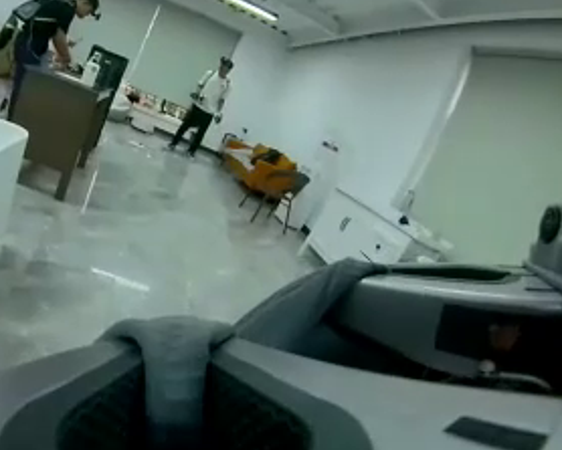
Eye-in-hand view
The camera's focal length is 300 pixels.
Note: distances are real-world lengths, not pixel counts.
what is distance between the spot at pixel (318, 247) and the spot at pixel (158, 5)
Around 4.099 m
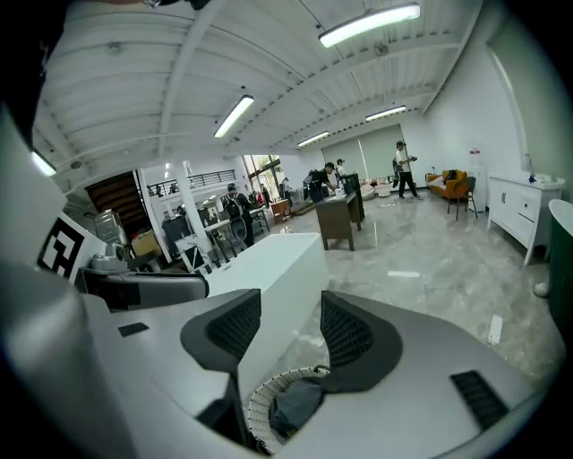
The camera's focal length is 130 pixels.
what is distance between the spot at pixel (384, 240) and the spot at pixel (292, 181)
Around 4.313 m
